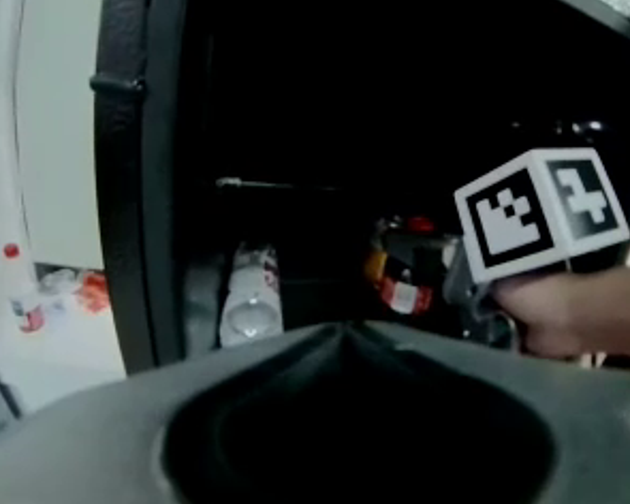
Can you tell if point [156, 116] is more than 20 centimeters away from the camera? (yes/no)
No.
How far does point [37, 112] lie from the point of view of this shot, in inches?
21.2 inches.
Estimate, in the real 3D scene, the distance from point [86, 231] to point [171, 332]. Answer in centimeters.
71.0 centimeters.
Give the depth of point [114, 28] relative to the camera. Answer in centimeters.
10.3 centimeters.
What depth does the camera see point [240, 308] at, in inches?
12.6 inches.
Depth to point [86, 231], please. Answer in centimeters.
70.9 centimeters.
